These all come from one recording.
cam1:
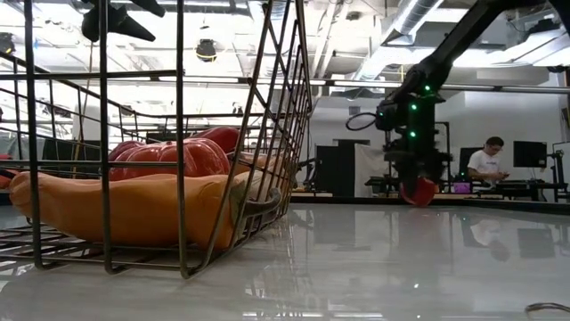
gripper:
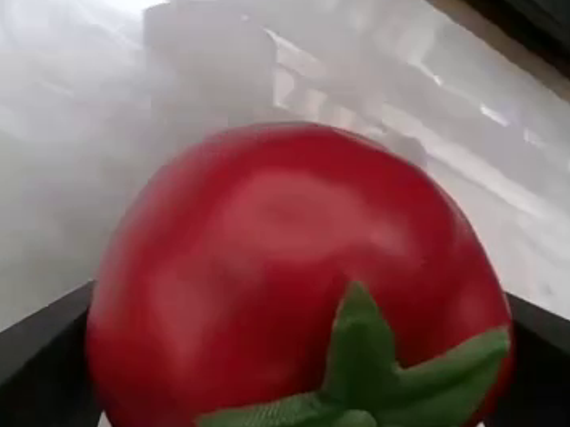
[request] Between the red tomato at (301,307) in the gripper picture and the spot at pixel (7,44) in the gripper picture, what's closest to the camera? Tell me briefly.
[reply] The red tomato at (301,307) in the gripper picture is closest.
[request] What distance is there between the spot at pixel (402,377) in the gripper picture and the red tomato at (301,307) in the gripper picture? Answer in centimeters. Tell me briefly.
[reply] Best guess: 1.4 centimetres.
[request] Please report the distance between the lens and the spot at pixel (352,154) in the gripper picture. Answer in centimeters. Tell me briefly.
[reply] It's 7.2 centimetres away.
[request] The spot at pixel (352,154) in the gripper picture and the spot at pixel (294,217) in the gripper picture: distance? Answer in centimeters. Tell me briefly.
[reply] Best guess: 1.4 centimetres.
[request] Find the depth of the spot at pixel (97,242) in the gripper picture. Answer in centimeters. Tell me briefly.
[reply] I'd estimate 12.5 centimetres.
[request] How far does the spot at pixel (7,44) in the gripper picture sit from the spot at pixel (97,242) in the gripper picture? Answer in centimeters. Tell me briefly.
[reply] Close to 5.0 centimetres.
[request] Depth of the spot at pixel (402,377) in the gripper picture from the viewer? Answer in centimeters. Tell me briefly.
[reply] It's 6.2 centimetres away.
